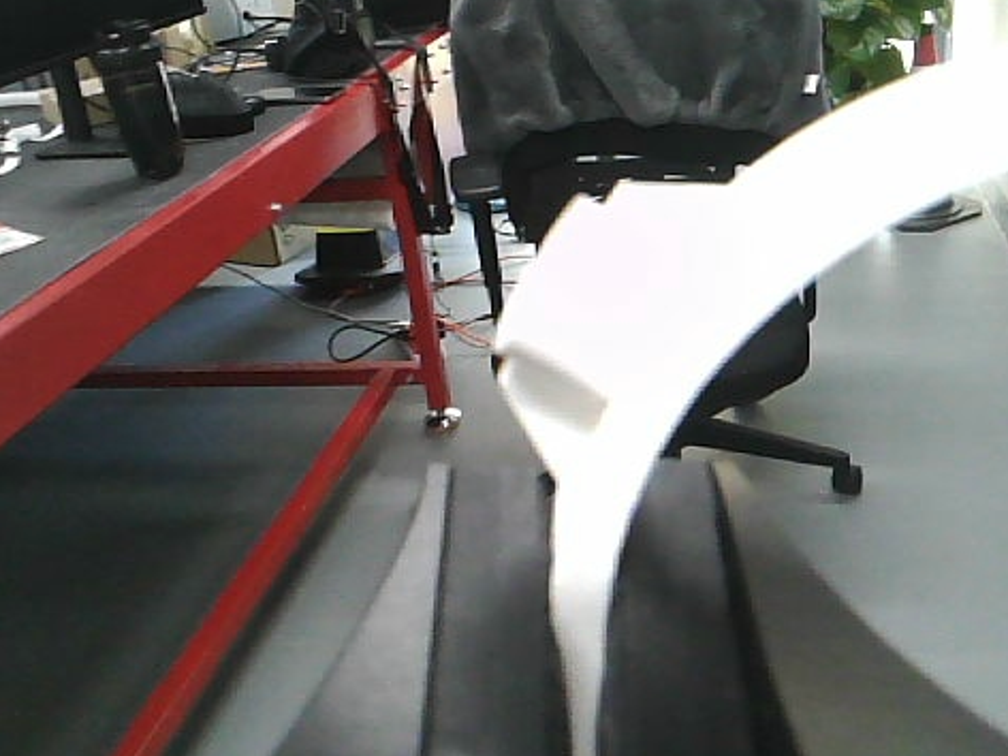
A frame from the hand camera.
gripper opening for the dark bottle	2.9 inches.
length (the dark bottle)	8.0 inches.
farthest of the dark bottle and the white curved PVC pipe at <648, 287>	The dark bottle.
